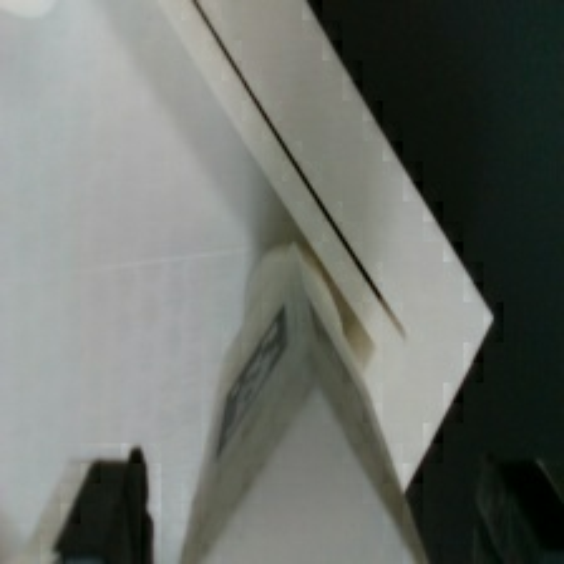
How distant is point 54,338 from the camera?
14.8cm

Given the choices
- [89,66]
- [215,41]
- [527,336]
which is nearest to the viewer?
[215,41]

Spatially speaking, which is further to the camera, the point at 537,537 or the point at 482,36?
the point at 482,36

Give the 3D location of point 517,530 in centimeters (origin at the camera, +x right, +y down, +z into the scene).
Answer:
(4.2, 2.6, 7.2)

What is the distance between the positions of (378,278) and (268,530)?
74 mm

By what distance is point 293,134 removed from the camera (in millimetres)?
118

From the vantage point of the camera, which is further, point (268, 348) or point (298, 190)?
point (298, 190)

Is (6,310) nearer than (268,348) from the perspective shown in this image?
No

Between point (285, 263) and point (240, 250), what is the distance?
0.98 inches

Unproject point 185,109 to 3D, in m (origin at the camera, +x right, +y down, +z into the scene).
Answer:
(-0.036, -0.033, 0.140)

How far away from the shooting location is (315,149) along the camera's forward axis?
11.9 cm

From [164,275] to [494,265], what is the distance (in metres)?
0.125

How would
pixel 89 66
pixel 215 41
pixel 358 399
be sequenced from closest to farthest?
pixel 358 399
pixel 215 41
pixel 89 66

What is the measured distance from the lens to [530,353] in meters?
0.159

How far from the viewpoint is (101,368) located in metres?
0.150

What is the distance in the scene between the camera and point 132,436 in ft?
0.505

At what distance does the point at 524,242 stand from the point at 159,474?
5.92 inches

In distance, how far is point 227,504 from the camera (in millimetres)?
65

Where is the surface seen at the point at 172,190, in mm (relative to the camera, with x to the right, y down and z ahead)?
(-41, -18, 143)

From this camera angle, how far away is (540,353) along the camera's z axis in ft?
0.523

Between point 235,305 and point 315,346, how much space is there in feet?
0.259

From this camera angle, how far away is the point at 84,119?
0.456 ft

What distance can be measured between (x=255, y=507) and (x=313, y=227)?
68mm
